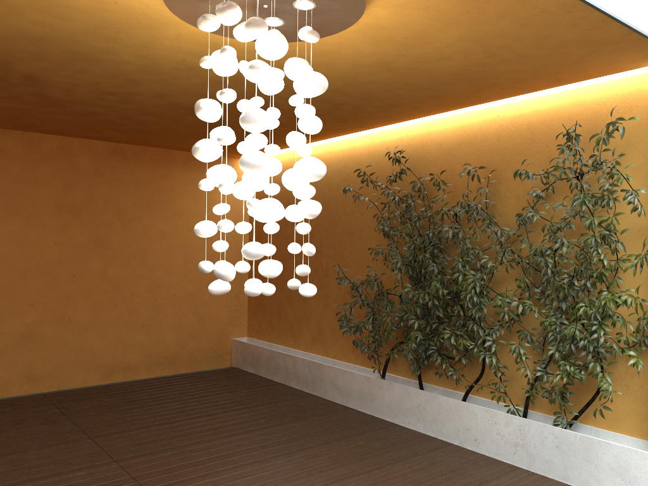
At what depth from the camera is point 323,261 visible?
683 centimetres

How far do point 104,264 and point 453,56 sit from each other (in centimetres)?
504

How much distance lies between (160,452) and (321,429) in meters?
1.48

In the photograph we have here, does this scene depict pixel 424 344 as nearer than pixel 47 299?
Yes

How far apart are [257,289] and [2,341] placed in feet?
16.7

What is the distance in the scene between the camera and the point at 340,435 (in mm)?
5135

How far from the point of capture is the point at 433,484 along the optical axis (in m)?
4.09

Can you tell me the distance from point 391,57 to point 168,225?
4583mm

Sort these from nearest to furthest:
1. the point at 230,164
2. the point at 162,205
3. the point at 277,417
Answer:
the point at 277,417
the point at 162,205
the point at 230,164

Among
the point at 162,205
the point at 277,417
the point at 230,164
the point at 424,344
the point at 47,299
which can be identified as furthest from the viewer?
the point at 230,164

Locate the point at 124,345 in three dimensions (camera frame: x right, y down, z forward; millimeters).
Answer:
(-2517, 1293, 7098)

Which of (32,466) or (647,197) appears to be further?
(32,466)

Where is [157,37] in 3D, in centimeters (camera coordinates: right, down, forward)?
(-102, -126, 343)

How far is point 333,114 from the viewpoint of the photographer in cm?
536

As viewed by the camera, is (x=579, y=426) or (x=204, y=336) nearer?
(x=579, y=426)

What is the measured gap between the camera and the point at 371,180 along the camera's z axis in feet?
18.9

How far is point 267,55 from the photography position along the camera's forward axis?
2.68 m

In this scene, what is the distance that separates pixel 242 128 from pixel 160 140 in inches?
52.9

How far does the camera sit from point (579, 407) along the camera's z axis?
14.2 ft

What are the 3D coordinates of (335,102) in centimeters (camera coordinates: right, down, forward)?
(10, -123, 494)

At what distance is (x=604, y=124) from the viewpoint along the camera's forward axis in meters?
4.21

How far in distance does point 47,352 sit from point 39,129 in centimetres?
256

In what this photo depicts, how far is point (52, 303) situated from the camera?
657cm
